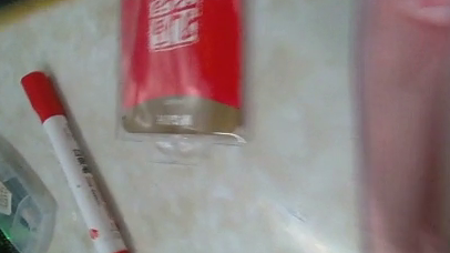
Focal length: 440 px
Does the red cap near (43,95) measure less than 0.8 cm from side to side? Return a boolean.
False
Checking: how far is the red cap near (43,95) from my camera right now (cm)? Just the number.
28.7
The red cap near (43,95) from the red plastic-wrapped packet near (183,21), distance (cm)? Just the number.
12.1
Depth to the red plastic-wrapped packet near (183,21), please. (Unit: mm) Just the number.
216
